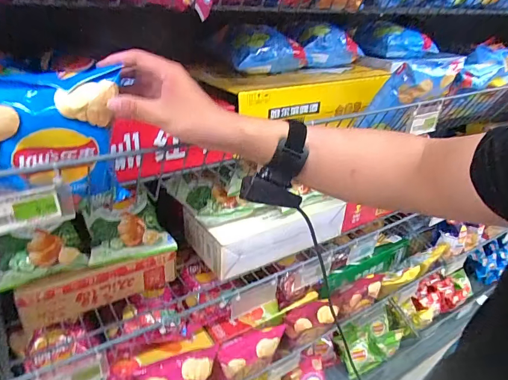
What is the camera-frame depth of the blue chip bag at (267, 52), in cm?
73.3
